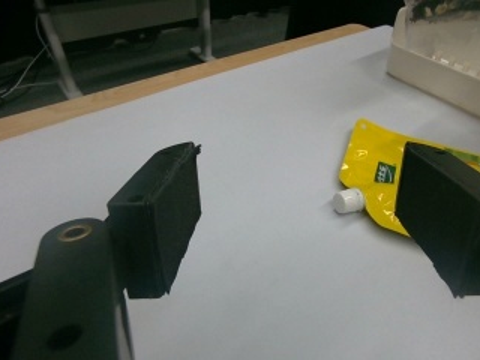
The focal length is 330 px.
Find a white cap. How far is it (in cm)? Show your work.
Pixel: (348, 200)
Edges: (333, 200), (363, 200)
Size in the image = 363 - 333 = 30 px
Real size ≈ 2.6 cm
Distance = focal length × real size / size in the image = 330 × 2.6 / 30 = 28.6 cm
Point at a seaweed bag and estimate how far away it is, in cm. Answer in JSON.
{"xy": [372, 161], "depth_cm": 34.0}
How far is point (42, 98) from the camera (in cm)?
154.8
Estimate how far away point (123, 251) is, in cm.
7.5
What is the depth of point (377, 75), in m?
0.517
